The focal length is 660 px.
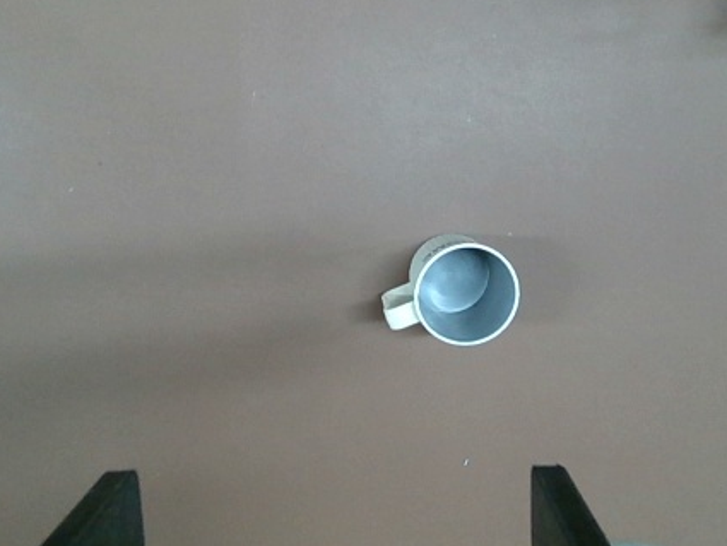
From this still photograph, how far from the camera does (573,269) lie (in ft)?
2.009

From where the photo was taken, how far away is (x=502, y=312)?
0.545 meters

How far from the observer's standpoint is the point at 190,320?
24.41 inches

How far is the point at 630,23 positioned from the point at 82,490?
669mm

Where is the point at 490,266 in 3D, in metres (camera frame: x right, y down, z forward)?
(0.113, -0.007, 0.587)

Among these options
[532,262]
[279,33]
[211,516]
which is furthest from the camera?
[211,516]

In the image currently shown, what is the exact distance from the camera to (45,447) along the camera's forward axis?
643 mm

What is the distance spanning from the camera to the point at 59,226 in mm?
603

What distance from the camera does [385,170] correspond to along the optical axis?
23.39 inches

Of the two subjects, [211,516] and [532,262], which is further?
[211,516]

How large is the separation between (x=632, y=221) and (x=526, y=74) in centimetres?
16.8

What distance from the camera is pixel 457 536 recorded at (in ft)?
2.177

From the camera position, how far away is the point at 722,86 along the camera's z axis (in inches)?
22.78

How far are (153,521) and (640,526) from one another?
480 millimetres

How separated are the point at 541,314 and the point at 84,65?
0.469 meters

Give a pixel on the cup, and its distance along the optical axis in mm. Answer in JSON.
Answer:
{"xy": [464, 295], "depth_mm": 613}

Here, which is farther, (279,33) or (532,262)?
(532,262)

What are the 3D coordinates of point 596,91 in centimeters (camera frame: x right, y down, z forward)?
(20.9, -16.3, 58.0)
